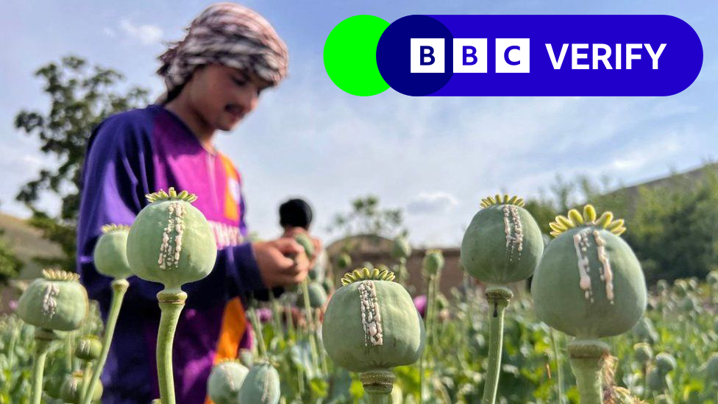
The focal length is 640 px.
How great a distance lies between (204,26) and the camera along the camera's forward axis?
150 centimetres

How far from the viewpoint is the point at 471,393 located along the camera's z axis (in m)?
1.99

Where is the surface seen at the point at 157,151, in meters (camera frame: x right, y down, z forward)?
(-0.41, -0.10, 1.31)

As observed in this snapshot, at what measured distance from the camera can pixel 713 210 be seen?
18562mm

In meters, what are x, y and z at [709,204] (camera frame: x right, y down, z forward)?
(10.30, 0.09, 18.78)

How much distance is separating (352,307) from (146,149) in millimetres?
1037

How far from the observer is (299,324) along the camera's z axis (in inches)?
86.2

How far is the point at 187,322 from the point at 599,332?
115 centimetres

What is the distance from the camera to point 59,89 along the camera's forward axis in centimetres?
1588

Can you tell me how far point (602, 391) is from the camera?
306mm

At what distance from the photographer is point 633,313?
0.98ft

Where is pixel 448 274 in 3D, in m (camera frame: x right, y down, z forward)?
(1.83, 1.49, 13.07)

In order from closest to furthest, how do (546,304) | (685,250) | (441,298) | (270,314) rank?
1. (546,304)
2. (441,298)
3. (270,314)
4. (685,250)

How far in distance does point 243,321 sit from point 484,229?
3.87 ft

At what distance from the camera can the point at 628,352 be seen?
1.98 m

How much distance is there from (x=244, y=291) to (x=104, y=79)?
16436 millimetres

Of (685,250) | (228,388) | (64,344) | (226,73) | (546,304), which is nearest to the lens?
(546,304)

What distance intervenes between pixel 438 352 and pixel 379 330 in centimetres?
216

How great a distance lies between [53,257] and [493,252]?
18.1m

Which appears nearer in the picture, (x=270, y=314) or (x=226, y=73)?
(x=226, y=73)

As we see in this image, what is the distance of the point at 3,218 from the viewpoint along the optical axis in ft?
95.2

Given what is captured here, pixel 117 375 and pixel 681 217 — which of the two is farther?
pixel 681 217

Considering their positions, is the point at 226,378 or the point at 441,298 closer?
the point at 226,378
